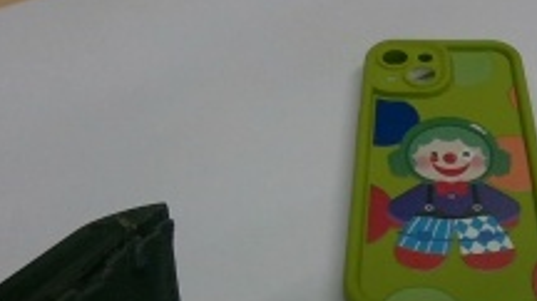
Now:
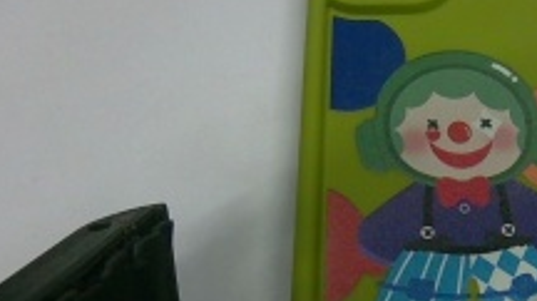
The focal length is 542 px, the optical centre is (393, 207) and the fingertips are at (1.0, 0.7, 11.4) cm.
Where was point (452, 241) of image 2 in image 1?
[443, 212]
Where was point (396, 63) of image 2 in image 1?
[413, 123]
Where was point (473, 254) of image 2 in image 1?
[456, 219]
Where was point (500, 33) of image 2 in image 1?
[477, 109]
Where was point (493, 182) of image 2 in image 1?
[469, 183]
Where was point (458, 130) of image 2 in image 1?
[449, 157]
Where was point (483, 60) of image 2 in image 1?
[466, 122]
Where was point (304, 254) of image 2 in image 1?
[355, 216]
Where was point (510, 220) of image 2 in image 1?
[479, 202]
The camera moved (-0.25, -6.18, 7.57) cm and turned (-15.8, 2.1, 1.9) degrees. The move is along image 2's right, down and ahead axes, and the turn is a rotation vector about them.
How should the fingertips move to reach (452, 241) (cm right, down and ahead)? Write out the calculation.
Match in image 1: (443, 212)
Lens distortion: small
Corrected for the turn = (443, 212) rotated by (15.8, -2.1, -1.9) degrees = (422, 58)
Parallax in y = 58 − 241 = -183 px
Pixels from centre = 58 − 207 = -149 px
Depth = (focal length × move down − pixels from centre × move ahead) / parallax = (542 × (-6.18) − (-149) × 7.57) / (-183) = (-3349.56 − (-1127.93)) / (-183) = -2221.63 / (-183) = 12.1 cm
Right of the camera = (x − centre x) × depth / focal length = (452 − 393) × 12.1 / 542 = 1.3 cm
Down from the camera = (y − centre y) × depth / focal length = (241 − 207) × 12.1 / 542 = 0.8 cm
Offset = (right, down, depth) − fingertips = (1.3, 0.8, 12.1) − (1.0, 0.7, 11.4) = (0.3, 0.1, 0.7) cm
Between the fingers? maybe
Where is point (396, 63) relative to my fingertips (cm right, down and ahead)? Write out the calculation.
Match in image 1: (413, 123)
Lens distortion: small
Corrected for the turn = (413, 123) rotated by (15.8, -2.1, -1.9) degrees = (388, -41)
Parallax in y = -41 − 63 = -104 px
Pixels from centre = -41 − 207 = -248 px
Depth = (focal length × move down − pixels from centre × move ahead) / parallax = (542 × (-6.18) − (-248) × 7.57) / (-104) = (-3349.56 − (-1877.36)) / (-104) = -1472.2 / (-104) = 14.2 cm
Right of the camera = (x − centre x) × depth / focal length = (396 − 393) × 14.2 / 542 = 0.1 cm
Down from the camera = (y − centre y) × depth / focal length = (63 − 207) × 14.2 / 542 = -3.8 cm
Offset = (right, down, depth) − fingertips = (0.1, -3.8, 14.2) − (1.0, 0.7, 11.4) = (-0.9, -4.5, 2.8) cm
Between the fingers? no
